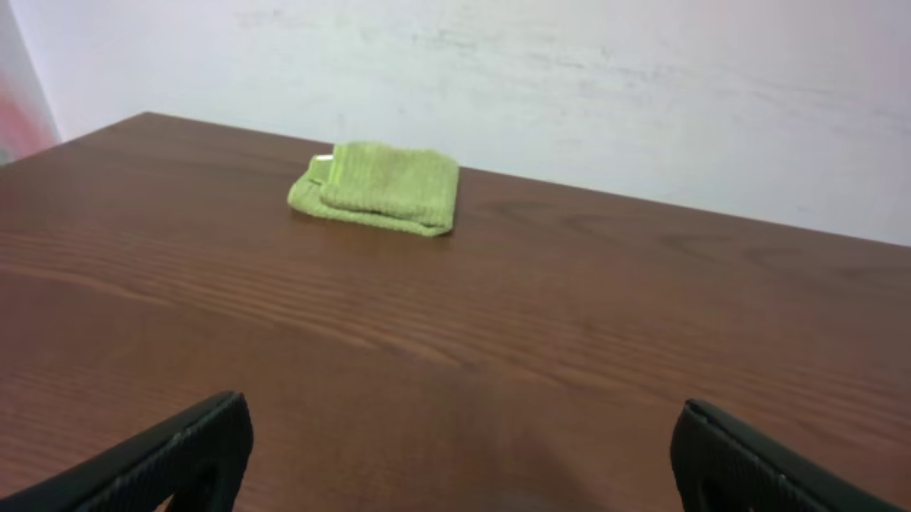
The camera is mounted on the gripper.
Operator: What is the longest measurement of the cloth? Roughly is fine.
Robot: 16 cm
